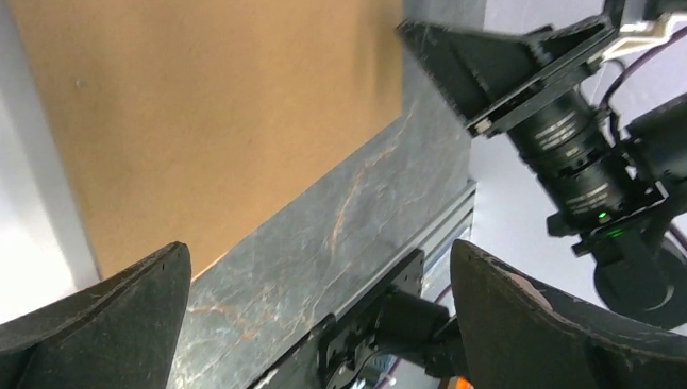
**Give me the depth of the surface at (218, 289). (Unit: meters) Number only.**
0.265

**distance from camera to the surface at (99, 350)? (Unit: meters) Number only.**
0.087

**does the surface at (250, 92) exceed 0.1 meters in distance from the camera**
yes

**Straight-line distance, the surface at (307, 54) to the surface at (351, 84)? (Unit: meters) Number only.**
0.059

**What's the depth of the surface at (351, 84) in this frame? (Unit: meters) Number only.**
0.333

